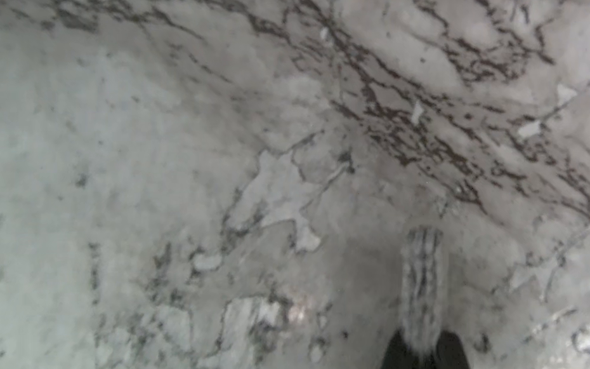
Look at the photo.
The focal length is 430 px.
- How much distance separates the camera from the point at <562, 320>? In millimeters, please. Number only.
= 82
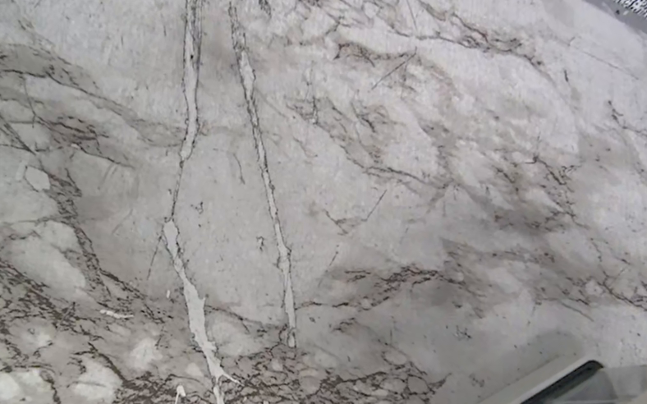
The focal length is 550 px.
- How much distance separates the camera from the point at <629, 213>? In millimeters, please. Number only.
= 410
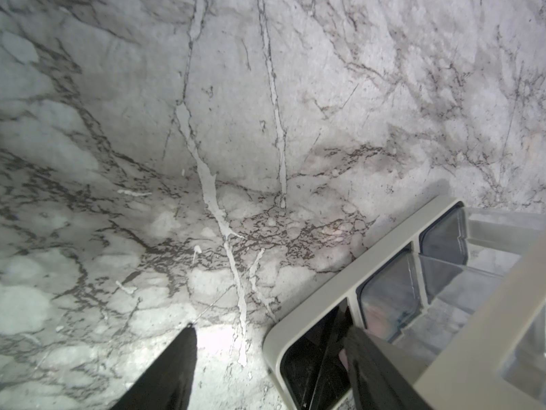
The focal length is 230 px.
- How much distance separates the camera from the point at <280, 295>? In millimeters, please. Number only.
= 158
